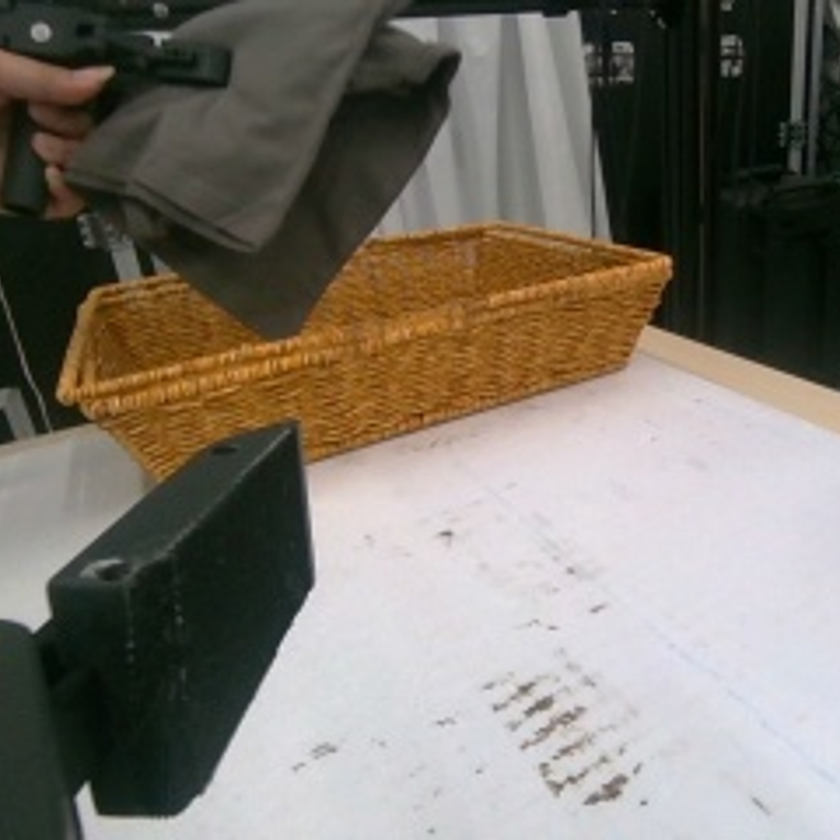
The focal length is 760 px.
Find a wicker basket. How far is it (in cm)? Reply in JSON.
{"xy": [470, 316], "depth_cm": 49.4}
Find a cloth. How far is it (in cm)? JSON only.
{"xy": [250, 173], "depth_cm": 41.8}
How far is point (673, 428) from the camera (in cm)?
50.1
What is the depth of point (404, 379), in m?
0.497
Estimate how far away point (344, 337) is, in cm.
45.5
